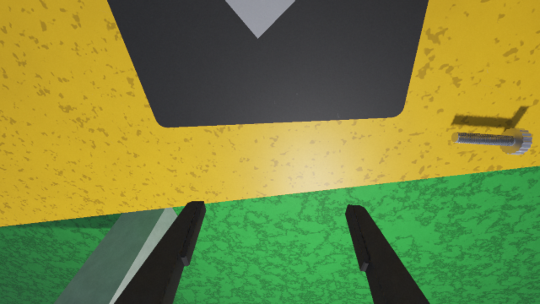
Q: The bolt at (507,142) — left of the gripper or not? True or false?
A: False
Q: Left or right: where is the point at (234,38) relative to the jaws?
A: Left
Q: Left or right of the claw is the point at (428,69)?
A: Right
